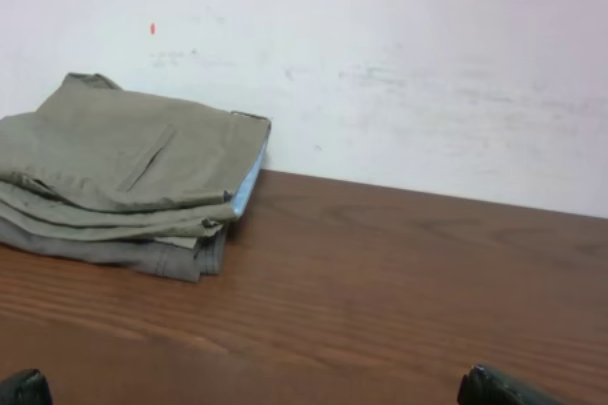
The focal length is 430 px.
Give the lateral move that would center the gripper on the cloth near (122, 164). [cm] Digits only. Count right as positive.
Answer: -14.1
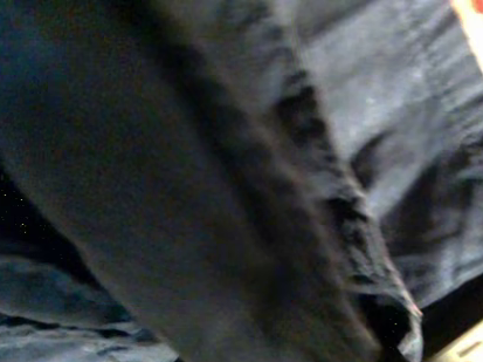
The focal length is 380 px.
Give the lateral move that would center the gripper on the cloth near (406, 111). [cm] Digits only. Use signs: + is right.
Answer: +4.0
